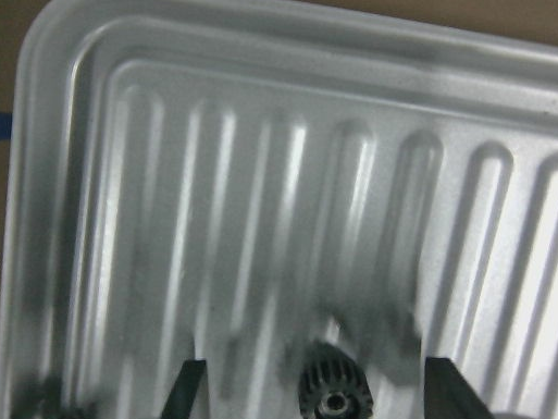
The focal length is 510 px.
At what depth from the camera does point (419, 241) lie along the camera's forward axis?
0.497 feet

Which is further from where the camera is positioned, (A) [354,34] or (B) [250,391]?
(B) [250,391]

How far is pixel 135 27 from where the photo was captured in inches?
5.47

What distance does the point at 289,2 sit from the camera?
0.136m

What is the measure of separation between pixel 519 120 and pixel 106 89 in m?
0.118

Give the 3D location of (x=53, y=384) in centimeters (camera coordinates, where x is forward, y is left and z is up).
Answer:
(15.8, 7.0, -5.4)

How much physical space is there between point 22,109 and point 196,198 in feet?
0.172

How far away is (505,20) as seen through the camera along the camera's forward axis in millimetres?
141

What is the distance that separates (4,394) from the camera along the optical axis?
0.149m

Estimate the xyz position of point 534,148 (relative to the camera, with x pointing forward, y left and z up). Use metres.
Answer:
(0.147, -0.074, 0.018)

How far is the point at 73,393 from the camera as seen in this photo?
0.160 m

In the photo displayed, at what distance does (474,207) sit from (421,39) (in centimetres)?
5.1

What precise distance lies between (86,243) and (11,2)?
0.071 metres

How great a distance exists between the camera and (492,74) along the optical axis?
0.467 feet

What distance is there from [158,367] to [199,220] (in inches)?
1.92

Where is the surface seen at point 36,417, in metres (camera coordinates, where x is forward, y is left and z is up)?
(0.157, 0.075, -0.064)

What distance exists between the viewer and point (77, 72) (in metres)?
0.141

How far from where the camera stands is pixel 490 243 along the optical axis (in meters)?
0.152

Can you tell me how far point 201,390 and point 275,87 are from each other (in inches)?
3.45
